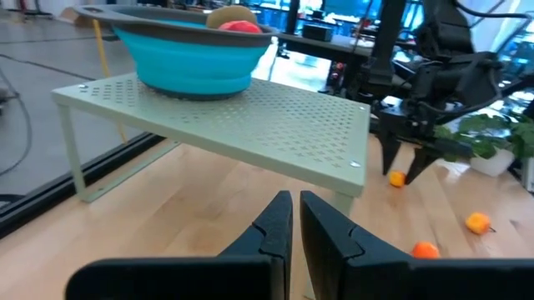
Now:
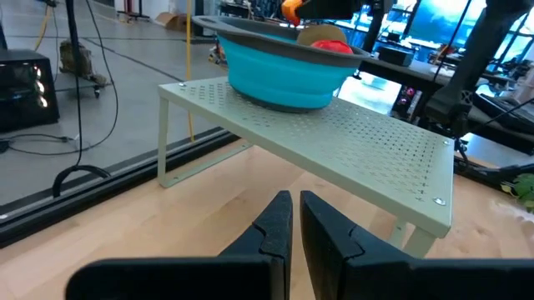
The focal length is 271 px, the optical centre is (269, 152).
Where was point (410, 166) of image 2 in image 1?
[329, 135]
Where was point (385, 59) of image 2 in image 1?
[309, 36]
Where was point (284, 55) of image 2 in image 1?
[187, 41]
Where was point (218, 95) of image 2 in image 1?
[127, 92]
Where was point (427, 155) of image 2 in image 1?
[345, 122]
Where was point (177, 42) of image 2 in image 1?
[92, 41]
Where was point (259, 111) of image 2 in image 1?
[175, 103]
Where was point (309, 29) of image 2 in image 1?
[216, 12]
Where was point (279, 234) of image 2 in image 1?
on the gripper
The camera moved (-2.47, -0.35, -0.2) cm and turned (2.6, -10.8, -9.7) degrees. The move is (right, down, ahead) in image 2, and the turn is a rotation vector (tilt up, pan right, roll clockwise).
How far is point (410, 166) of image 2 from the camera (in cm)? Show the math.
Match in image 1: (329, 135)
Lens distortion: small
Without the rotation = (329, 135) rotated by (-2.6, 10.8, 9.7) degrees = (386, 162)
Parallax in x = 386 - 410 = -24 px
Pixels from centre = 386 - 269 = 117 px
Depth = (focal length * move right - pixels from centre * move ahead) / parallax = (271 * (-2.47) - 117 * (-0.2)) / (-24) = (-669.37 - (-23.4)) / (-24) = -645.97 / (-24) = 26.9 cm
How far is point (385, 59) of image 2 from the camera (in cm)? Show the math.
Match in image 1: (309, 36)
Lens distortion: small
Without the rotation = (309, 36) rotated by (-2.6, 10.8, 9.7) degrees = (381, 58)
Parallax in x = 381 - 385 = -4 px, too small to triangulate
Depth by eye: about 114.8 cm
